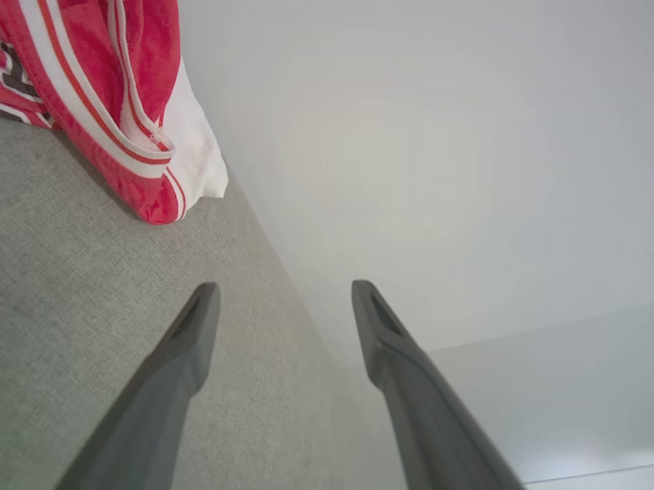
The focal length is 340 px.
Am I right that the surface at [507, 246] is closer to the camera than the surface at [17, 169], or not? (Y/N) Answer: N
The surface at [397, 282] and the surface at [17, 169]: distance? Answer: 64.5 centimetres
Now find how far the surface at [507, 246] is from the surface at [603, 333]. Answer: 33.3 centimetres
